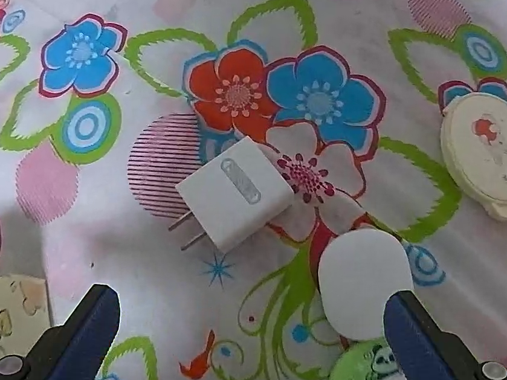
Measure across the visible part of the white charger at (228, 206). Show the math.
Real size ≈ 4.1 cm
Edges: (200, 168), (249, 235)
Size in pixels = √((249 − 200)² + (235 − 168)²) = 83 px
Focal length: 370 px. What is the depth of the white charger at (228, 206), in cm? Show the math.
Distance = focal length × real size ÷ size in pixels = 370 × 4.1 ÷ 83 = 18.3 cm
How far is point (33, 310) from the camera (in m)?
0.173
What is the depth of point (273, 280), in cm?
19.0
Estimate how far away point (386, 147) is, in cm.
20.5
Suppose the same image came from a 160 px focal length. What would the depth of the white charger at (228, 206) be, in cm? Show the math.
Distance = focal length × real size ÷ size in pixels = 160 × 4.1 ÷ 83 = 7.9 cm
